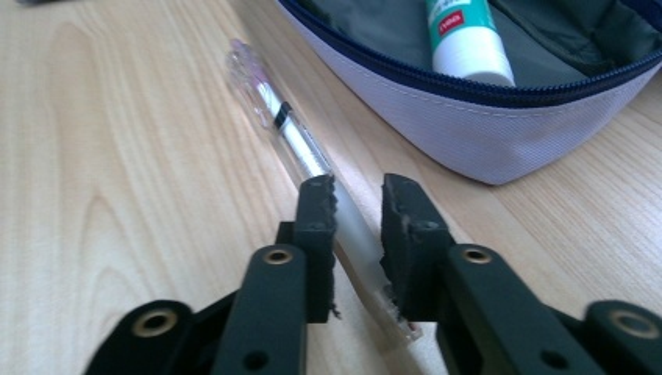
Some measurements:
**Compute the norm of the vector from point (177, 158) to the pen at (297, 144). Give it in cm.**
It comes to 4.9 centimetres.

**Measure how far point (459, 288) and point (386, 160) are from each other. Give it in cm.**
Close to 7.7 centimetres.

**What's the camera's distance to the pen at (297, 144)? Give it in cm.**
13.1 centimetres, roughly.

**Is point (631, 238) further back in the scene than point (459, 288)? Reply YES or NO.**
YES.

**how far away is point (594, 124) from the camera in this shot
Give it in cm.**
Its depth is about 11.4 centimetres.

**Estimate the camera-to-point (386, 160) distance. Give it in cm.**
Point (386, 160) sits about 13.3 centimetres away.

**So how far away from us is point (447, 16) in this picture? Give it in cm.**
13.3 centimetres or so.

